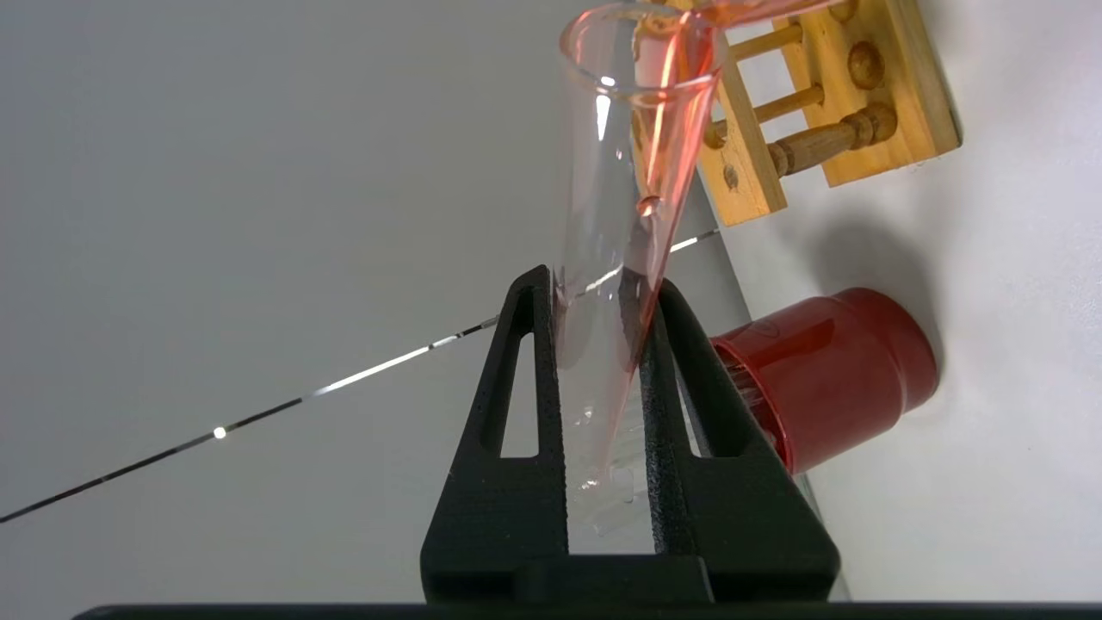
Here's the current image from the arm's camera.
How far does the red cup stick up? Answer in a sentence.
As it sits, the red cup is 9.1cm tall.
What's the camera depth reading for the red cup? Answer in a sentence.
Along the camera's viewing axis, the red cup is 25.7cm out.
